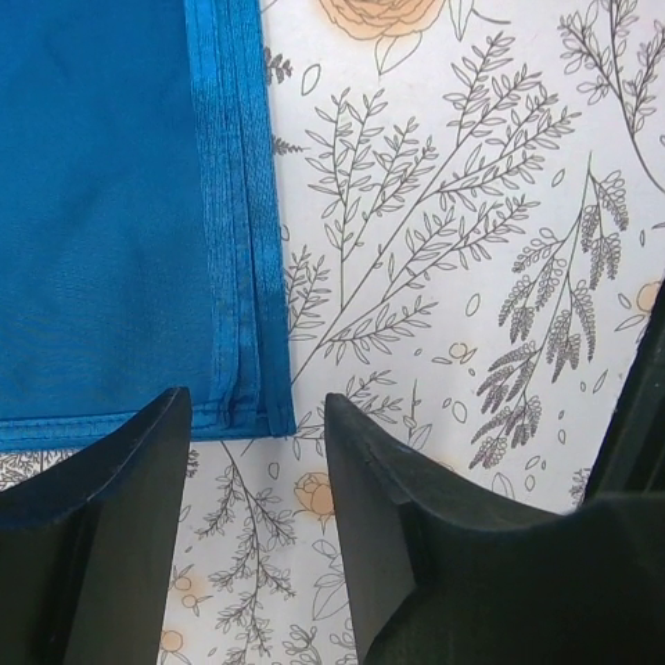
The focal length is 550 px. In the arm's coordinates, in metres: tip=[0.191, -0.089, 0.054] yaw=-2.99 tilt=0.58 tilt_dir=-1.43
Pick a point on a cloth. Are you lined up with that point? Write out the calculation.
Cloth: at (54, 243)
Where the gripper would land: (256, 365)
Offset right in the picture ≈ -0.065 m
Offset up in the picture ≈ 0.039 m
Picture right, in the arm's axes = (cos(yaw), sin(yaw)) = (cos(-2.99), sin(-2.99)) = (-0.989, -0.151)
Picture up, in the arm's axes = (-sin(yaw), cos(yaw)) = (0.151, -0.989)
Move = offset right * picture right + offset up * picture up = -0.065 * (-0.989, -0.151) + 0.039 * (0.151, -0.989) = (0.070, -0.029) m
Target = tip + move = (0.191, -0.089) + (0.070, -0.029) = (0.261, -0.118) m
Distance to move = sqrt(0.070^2 + (-0.029)^2) = 0.076 m
Lined up (within 0.02 m)? 0.076 >= 0.02, so no
